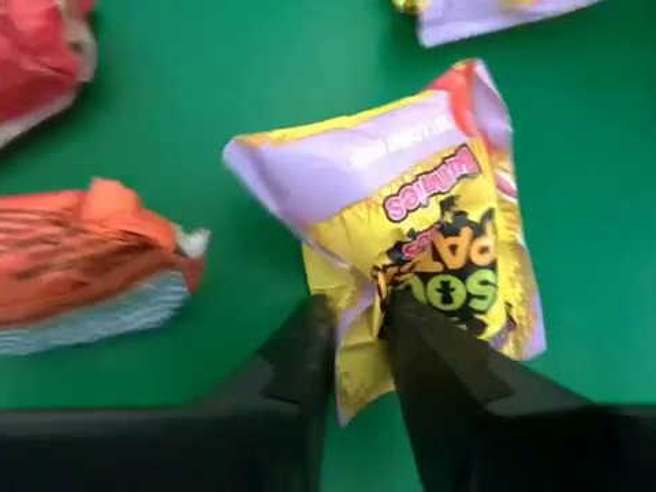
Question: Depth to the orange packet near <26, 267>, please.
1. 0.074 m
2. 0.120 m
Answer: 1

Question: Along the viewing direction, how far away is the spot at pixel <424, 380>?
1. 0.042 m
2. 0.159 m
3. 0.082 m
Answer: 3

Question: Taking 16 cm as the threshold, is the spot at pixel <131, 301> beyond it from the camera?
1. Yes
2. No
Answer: 2

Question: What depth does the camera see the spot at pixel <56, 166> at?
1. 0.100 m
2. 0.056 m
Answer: 1

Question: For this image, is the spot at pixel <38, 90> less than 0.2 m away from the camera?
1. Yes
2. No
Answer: 1

